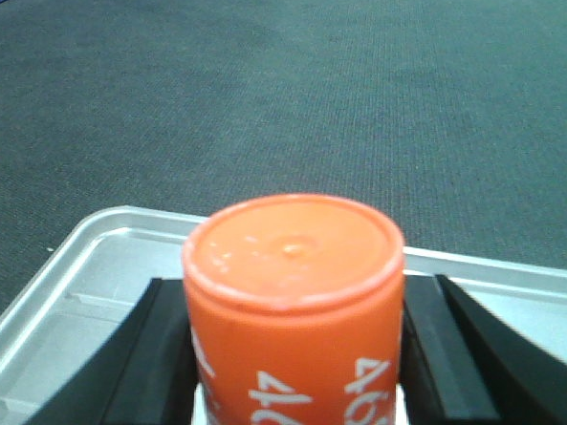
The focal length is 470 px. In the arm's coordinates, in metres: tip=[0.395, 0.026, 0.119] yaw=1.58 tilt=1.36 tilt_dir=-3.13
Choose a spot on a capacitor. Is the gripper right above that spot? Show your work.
Capacitor: pixel (293, 283)
Spot straight below the gripper: (292, 297)
Gap right in the image ≈ -0.001 m
Gap up in the image ≈ -0.030 m, after correcting for the viewing angle (in raw pixels, the point is above the landing spot)
Image right, in the arm's axes = (cos(yaw), sin(yaw)) = (cos(1.58), sin(1.58)) = (-0.009, 1.000)
Image up, in the arm's axes = (-sin(yaw), cos(yaw)) = (-1.000, -0.009)
Move = gap right × image right + gap up × image up = -0.001 × (-0.009, 1.000) + (-0.030) × (-1.000, -0.009) = (0.030, -0.001) m
Goal = tip + move = (0.395, 0.026) + (0.030, -0.001) = (0.425, 0.025) m
Length of the move = √(0.030² + (-0.001)²) = 0.030 m
Lined up (within 0.02 m)? 0.030 ≥ 0.02, so no
